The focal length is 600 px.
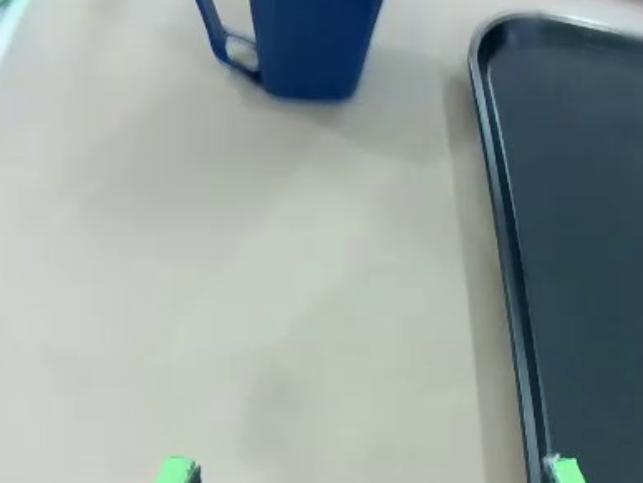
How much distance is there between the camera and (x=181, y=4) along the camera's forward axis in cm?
34.8

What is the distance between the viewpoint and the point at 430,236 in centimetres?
27.4

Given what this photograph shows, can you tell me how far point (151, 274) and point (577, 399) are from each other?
19.3 centimetres

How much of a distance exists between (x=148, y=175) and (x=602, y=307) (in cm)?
22.5

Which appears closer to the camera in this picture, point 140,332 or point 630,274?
point 140,332

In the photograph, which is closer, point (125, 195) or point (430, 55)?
point (125, 195)

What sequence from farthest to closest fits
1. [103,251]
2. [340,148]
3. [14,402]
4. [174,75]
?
1. [174,75]
2. [340,148]
3. [103,251]
4. [14,402]

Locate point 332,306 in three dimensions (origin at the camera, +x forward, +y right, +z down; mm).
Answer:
(254, 4, 27)

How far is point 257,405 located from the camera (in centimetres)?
23.1

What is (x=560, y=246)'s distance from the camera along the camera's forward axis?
272 millimetres

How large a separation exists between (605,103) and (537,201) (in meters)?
0.096

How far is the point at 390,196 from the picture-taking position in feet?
0.931

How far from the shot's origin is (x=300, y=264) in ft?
0.863

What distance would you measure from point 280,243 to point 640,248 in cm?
17.9

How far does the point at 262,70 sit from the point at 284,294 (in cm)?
12.1

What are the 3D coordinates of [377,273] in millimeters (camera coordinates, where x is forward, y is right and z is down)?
(263, 24, 14)

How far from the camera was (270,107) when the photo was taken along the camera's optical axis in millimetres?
308

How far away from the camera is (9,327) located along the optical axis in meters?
0.242

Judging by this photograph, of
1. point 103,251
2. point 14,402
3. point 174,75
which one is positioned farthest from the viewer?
point 174,75

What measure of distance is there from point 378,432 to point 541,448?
0.219ft

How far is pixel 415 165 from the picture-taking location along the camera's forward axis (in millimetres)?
294

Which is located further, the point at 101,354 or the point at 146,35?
the point at 146,35

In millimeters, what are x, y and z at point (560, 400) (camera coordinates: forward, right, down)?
(233, 101, 66)
